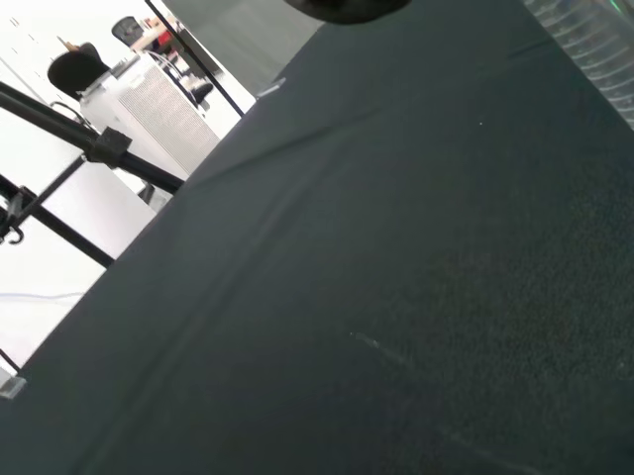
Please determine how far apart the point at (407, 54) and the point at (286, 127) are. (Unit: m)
Around 0.133m.
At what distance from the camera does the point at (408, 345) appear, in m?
Around 0.235m.
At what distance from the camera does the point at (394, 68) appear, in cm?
Around 50.2cm.
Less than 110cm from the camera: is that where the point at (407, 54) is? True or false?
True.
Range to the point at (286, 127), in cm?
Around 57.4cm.
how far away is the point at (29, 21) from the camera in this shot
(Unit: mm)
Around 7211mm.
